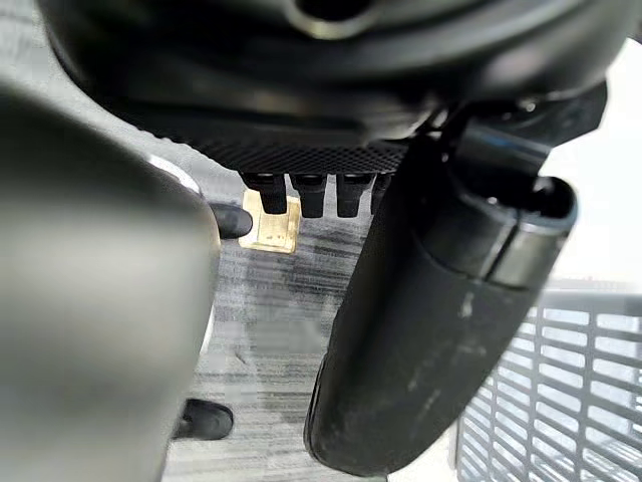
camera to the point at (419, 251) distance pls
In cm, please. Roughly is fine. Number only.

5

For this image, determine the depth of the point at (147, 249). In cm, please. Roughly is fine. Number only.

10

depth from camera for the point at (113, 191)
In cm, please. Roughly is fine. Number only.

9

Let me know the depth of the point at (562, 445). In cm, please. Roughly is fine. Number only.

22

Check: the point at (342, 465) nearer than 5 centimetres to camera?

No

